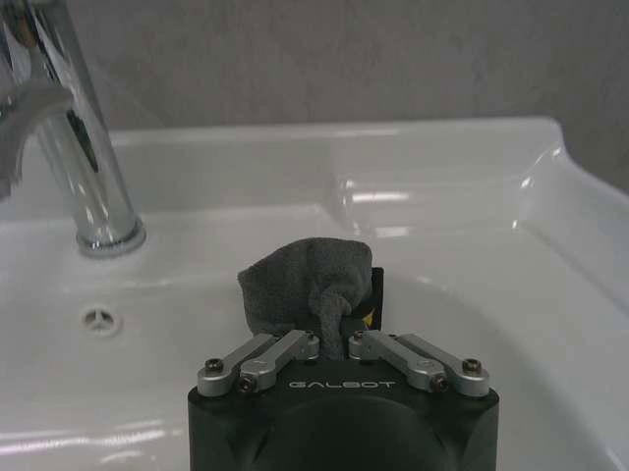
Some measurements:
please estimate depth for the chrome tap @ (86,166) Somewhere near 24.8 cm.
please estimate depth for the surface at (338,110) Somewhere near 33.3 cm.
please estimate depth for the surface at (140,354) Somewhere near 27.9 cm.
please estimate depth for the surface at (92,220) Somewhere near 27.4 cm.
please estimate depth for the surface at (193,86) Somewhere near 30.5 cm.
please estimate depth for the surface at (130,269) Somewhere near 28.2 cm.
